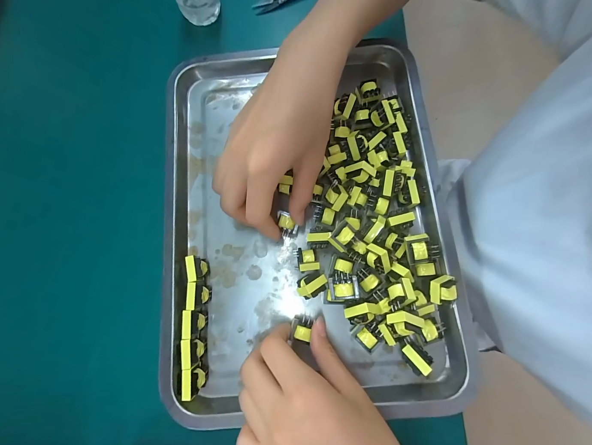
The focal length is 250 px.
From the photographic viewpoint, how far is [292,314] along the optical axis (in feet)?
0.823

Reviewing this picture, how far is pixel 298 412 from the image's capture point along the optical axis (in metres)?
0.155

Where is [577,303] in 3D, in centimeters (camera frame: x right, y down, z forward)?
(22.6, 6.5, 20.1)

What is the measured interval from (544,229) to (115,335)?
0.539m

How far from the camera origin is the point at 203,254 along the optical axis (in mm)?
267

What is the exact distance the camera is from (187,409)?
22.7 centimetres

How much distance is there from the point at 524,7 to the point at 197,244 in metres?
0.363

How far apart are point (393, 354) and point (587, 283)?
0.162 m

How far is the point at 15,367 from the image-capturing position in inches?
12.22

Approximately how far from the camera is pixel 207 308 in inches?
10.00

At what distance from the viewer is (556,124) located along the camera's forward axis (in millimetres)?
198

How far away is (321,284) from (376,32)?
277 millimetres

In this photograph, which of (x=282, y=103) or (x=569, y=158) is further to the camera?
(x=569, y=158)

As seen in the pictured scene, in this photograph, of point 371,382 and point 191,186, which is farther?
point 191,186

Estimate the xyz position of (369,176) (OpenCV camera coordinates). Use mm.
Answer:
(70, -43, 238)

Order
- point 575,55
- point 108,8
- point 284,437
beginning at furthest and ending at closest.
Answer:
1. point 108,8
2. point 575,55
3. point 284,437

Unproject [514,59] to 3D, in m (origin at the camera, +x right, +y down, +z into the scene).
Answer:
(0.218, -0.163, 0.250)

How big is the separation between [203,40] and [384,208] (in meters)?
0.389

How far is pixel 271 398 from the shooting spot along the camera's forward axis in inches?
6.82

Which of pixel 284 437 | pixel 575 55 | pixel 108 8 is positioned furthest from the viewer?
pixel 108 8

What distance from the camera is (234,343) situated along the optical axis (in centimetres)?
24.8

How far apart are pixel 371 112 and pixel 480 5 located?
146 millimetres

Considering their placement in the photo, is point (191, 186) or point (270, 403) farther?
point (191, 186)
